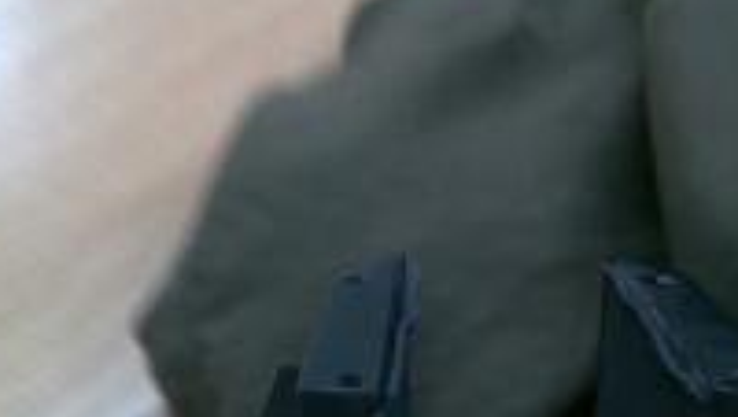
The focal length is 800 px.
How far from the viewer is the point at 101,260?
177 mm

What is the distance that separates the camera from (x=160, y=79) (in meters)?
0.211

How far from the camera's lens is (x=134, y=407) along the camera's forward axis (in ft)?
0.516

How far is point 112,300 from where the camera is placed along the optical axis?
171 mm

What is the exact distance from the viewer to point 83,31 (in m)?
0.219

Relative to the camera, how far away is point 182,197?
0.189 meters

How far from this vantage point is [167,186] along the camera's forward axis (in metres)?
0.191

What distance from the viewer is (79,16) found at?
22.2cm

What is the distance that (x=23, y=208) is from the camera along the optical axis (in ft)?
0.601
